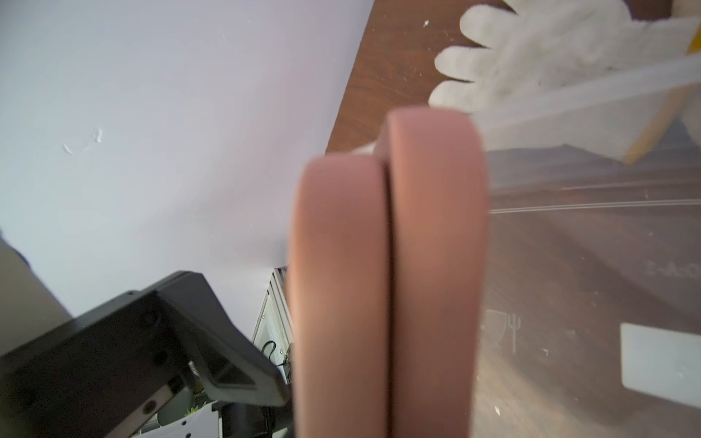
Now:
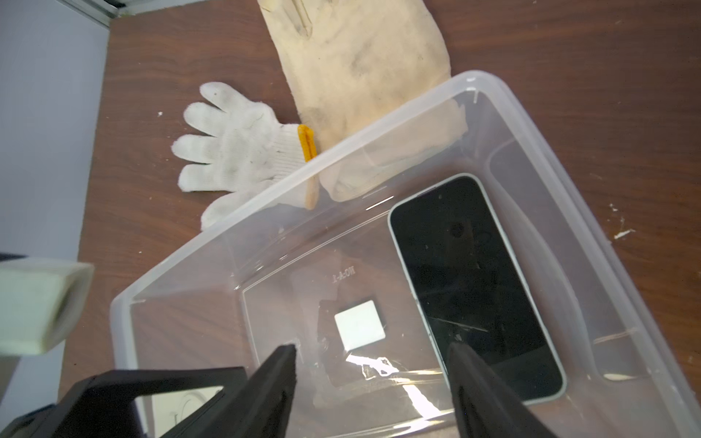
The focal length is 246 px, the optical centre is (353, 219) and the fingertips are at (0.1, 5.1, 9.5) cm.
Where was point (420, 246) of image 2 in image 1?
out of view
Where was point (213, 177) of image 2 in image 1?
[473, 98]
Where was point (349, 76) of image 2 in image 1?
out of view
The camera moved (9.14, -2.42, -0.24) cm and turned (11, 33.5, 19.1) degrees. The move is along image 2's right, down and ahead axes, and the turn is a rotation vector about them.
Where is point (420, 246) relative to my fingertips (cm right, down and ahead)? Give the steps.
In image 1: out of view, so can't triangulate
Depth ≈ 18.8 cm
Right of the camera = (x − centre x) × depth / focal length = (420 − 353) × 18.8 / 246 = 5.1 cm
Down from the camera = (y − centre y) × depth / focal length = (246 − 219) × 18.8 / 246 = 2.1 cm
From the fingertips = (right, down, depth) − fingertips = (5.1, 2.1, 18.8) − (0.1, 5.1, 9.5) = (5.0, -3.0, 9.3) cm
Would closing now pinch that exact spot? no
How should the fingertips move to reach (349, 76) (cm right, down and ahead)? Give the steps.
In image 1: out of view, so can't triangulate
Depth ≈ 21.0 cm
Right of the camera ≈ -0.3 cm
Down from the camera ≈ -11.4 cm
From the fingertips = (right, down, depth) − fingertips = (-0.3, -11.4, 21.0) − (0.1, 5.1, 9.5) = (-0.4, -16.5, 11.5) cm
Would closing now pinch that exact spot? no
